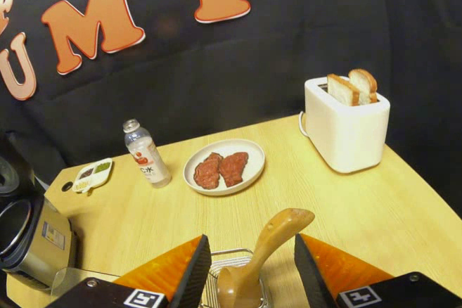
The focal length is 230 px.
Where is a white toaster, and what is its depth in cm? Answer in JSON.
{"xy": [346, 129], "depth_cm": 34.6}
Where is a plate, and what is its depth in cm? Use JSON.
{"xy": [223, 147], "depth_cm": 56.5}
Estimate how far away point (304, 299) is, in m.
0.212
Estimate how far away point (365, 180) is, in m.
0.376
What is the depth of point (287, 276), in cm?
25.2
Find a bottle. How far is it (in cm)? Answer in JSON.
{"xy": [139, 142], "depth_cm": 43.9}
